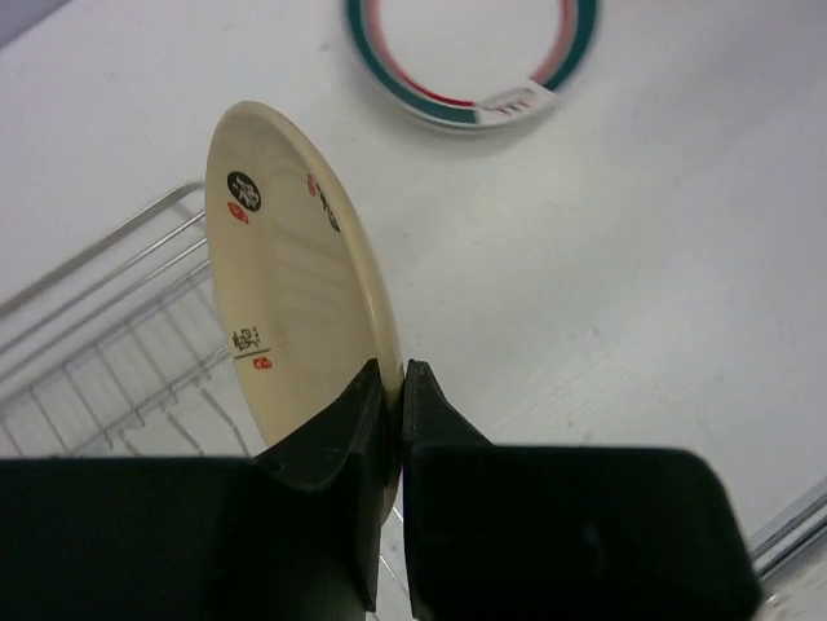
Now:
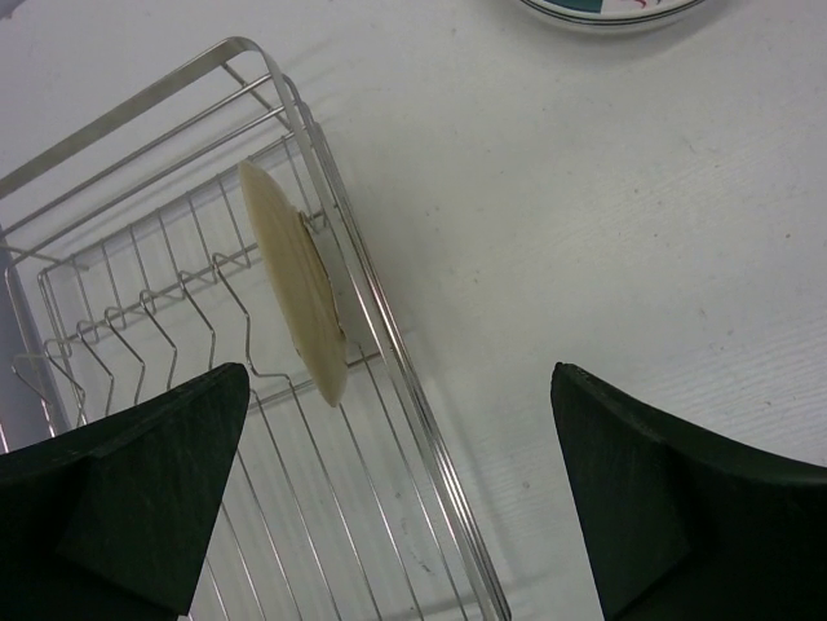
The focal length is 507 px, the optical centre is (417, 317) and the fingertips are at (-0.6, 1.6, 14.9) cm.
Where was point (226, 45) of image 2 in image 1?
[176, 191]
